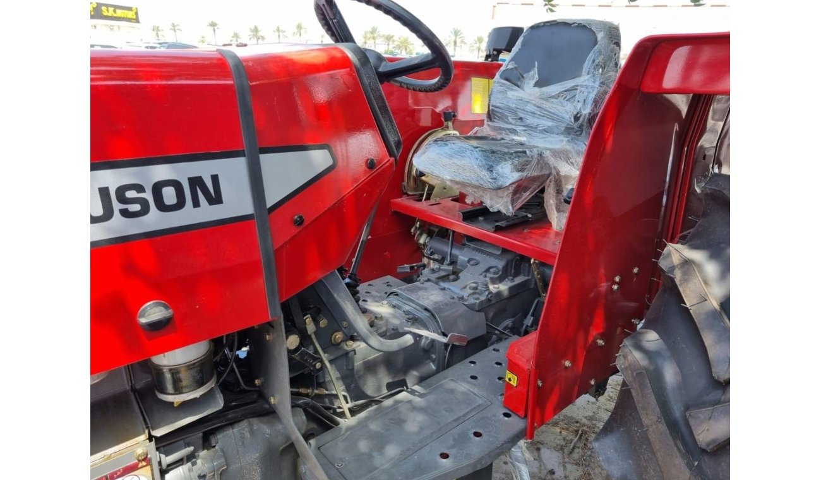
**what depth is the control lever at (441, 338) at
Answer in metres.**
1.78 m

